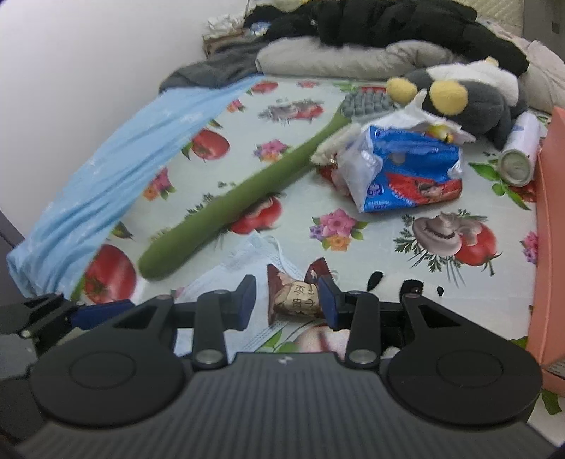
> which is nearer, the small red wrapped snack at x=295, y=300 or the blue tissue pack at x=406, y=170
The small red wrapped snack.
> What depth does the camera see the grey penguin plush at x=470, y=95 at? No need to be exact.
Roughly 256 mm.
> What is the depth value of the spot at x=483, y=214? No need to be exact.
Roughly 248 mm.
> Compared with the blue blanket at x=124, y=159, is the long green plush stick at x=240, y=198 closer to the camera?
Yes.
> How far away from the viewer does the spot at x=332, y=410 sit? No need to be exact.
Roughly 43 mm.
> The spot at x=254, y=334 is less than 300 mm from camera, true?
Yes.
